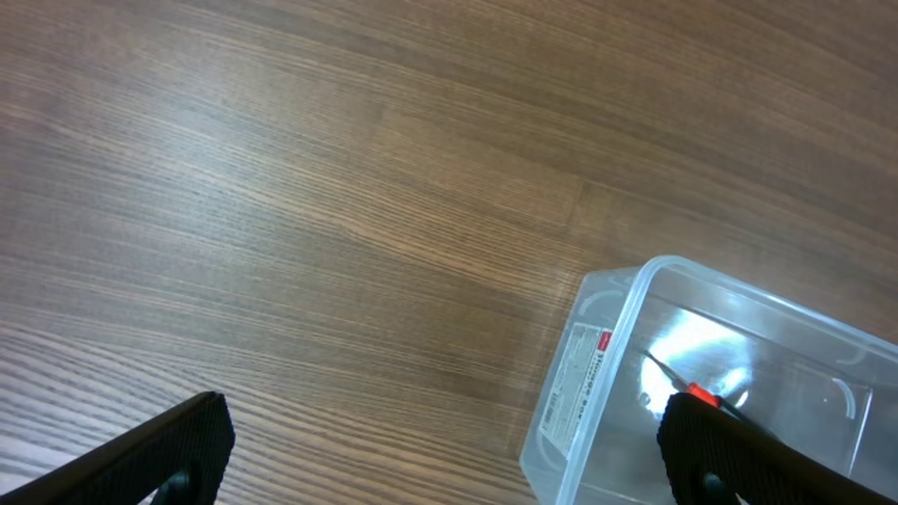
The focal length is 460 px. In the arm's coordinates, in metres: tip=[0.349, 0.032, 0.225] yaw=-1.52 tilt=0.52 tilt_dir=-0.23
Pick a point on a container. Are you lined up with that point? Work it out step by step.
Container: pixel (796, 366)
Where the gripper would land: (396, 313)
Gap right in the picture ≈ 0.335 m
Gap up in the picture ≈ -0.048 m
Picture right, in the arm's axes = (cos(yaw), sin(yaw)) = (cos(-1.52), sin(-1.52)) = (0.051, -0.999)
Picture up, in the arm's axes = (-sin(yaw), cos(yaw)) = (0.999, 0.051)
Move = gap right × picture right + gap up × picture up = 0.335 × (0.051, -0.999) + (-0.048) × (0.999, 0.051) = (-0.031, -0.337) m
Target = tip + move = (0.349, 0.032) + (-0.031, -0.337) = (0.318, -0.305) m
Distance to move = √((-0.031)² + (-0.337)²) = 0.338 m
Lined up (within 0.02 m)? 0.338 ≥ 0.02, so no
